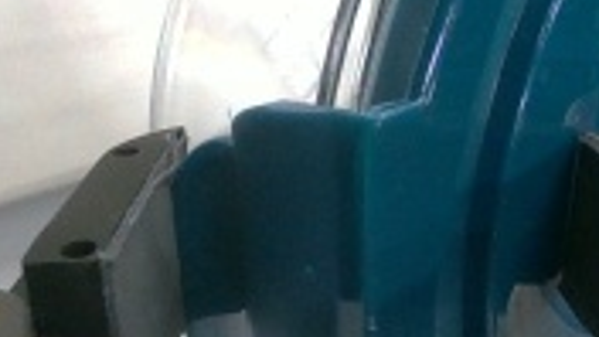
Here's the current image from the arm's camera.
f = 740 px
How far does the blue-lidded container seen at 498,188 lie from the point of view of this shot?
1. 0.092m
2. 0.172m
1
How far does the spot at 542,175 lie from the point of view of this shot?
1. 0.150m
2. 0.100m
2
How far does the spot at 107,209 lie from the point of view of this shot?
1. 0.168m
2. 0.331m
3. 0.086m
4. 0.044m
3
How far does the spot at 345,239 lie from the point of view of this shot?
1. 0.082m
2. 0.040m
1
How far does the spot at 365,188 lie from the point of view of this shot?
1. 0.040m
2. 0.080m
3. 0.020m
2
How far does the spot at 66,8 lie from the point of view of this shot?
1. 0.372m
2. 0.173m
1
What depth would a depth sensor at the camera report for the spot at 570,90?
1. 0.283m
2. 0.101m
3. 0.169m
2
